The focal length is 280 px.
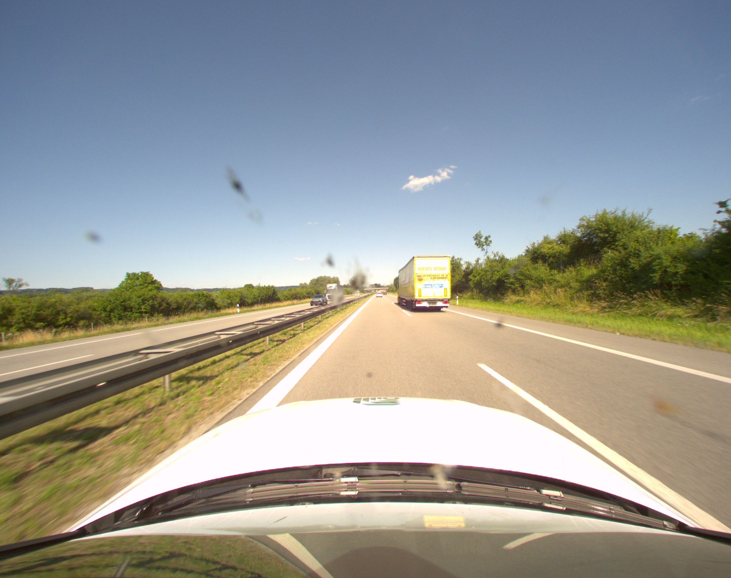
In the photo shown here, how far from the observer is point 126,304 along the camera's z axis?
98.4 feet

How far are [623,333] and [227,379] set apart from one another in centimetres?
1222

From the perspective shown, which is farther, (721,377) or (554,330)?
(554,330)

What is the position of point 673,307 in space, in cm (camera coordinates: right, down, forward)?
(1243, 76, 1114)

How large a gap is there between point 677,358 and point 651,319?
7.38 m

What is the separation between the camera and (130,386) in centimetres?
341

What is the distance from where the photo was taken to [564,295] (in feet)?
60.3

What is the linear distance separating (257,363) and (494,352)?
5477 mm

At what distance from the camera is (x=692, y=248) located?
1135 centimetres

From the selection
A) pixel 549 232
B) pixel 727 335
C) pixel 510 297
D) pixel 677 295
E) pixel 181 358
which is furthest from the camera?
pixel 549 232

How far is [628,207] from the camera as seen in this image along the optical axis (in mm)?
18504

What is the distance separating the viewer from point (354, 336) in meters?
9.88

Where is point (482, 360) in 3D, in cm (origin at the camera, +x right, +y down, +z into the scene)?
(250, 151, 600)

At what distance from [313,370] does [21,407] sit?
3.85 meters

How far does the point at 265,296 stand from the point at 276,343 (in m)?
59.2

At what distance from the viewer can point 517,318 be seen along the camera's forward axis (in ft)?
48.9

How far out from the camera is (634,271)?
1404 centimetres

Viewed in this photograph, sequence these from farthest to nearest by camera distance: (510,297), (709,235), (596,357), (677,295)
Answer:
1. (510,297)
2. (677,295)
3. (709,235)
4. (596,357)

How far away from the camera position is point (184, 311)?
123 ft

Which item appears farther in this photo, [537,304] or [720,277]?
[537,304]

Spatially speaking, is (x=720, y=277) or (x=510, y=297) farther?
(x=510, y=297)

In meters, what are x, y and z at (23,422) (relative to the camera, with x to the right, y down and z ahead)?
(-2.79, 1.08, 2.38)

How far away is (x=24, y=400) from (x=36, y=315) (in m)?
29.1
